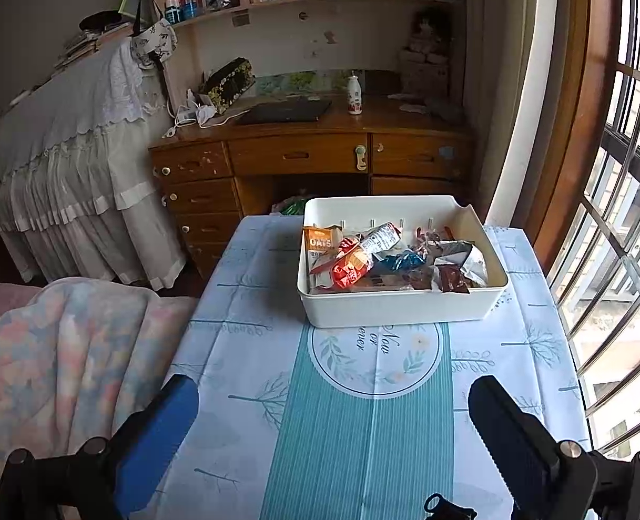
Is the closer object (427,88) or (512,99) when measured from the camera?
(512,99)

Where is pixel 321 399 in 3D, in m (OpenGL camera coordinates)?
(0.001, -0.189, -0.414)

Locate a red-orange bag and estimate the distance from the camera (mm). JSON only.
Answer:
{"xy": [352, 265], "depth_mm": 484}

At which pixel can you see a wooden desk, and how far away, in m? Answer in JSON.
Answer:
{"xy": [321, 156], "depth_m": 1.058}

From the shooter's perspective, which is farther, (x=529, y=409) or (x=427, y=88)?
(x=427, y=88)

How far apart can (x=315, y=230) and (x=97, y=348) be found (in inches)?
23.44

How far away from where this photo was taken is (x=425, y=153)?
986 mm

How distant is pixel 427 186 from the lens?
3.508 feet

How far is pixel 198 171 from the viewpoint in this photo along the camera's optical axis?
45.29 inches

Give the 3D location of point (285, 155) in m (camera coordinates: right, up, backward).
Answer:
(-0.118, 0.358, -1.071)

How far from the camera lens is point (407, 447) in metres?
0.350

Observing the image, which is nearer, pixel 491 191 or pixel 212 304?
pixel 212 304

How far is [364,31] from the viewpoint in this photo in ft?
3.804

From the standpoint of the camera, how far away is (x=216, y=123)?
1.155 metres

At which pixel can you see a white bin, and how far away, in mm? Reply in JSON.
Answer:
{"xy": [400, 306], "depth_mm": 451}

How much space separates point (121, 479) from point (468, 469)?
16.07 inches

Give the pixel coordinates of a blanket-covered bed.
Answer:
[27,350]

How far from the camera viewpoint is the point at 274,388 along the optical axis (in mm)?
431

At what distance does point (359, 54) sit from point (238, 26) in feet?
1.906

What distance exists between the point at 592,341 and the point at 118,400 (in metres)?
1.386

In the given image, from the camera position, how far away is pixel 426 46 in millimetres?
1080

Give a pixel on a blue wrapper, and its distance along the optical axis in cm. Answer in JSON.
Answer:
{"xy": [402, 261], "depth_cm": 48.8}
